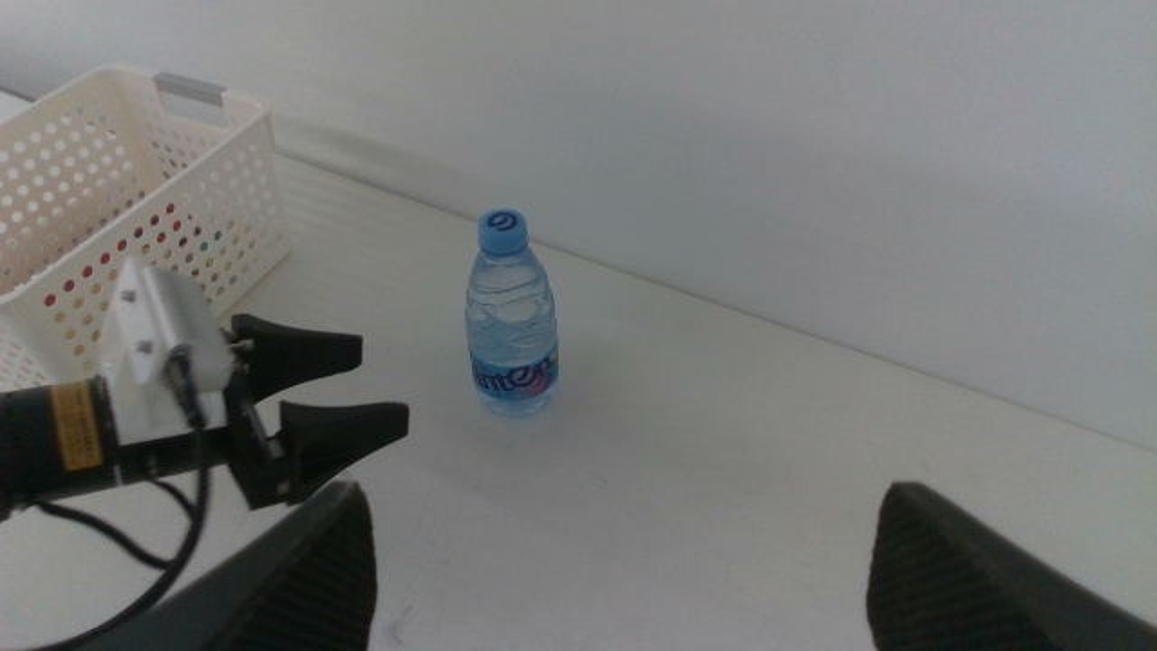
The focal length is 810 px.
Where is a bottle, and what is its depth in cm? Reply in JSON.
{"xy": [512, 331], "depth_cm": 55.9}
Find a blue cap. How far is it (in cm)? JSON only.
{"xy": [503, 237], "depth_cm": 52.1}
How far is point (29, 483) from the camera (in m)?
0.36
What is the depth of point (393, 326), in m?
0.69
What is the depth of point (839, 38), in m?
0.53
